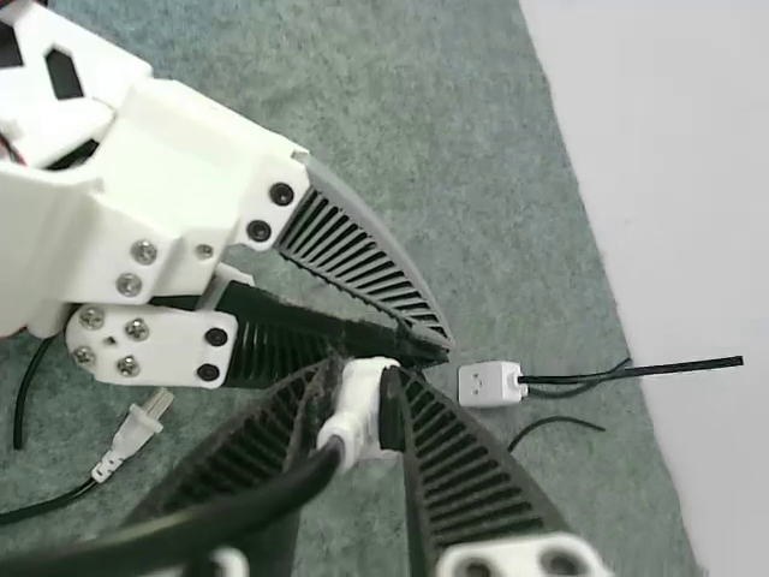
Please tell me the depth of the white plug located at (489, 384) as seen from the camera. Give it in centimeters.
38.2
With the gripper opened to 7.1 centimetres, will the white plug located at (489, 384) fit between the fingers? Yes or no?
Yes.
